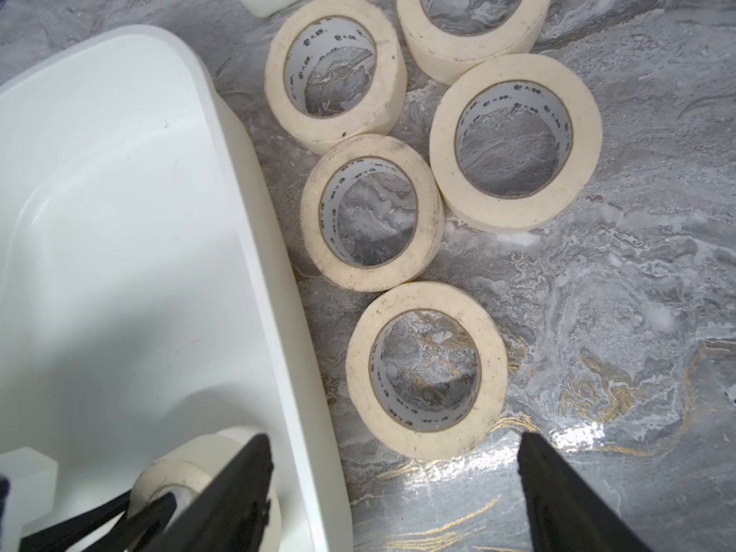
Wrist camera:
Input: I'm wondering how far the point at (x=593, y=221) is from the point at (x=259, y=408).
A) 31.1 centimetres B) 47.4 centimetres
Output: A)
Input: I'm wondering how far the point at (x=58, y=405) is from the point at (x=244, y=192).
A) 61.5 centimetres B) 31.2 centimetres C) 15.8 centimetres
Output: B)
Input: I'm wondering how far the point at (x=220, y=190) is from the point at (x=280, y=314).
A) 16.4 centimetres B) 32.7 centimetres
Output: A)
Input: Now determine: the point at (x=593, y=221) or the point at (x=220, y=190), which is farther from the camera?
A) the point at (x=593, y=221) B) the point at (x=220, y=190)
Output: B)
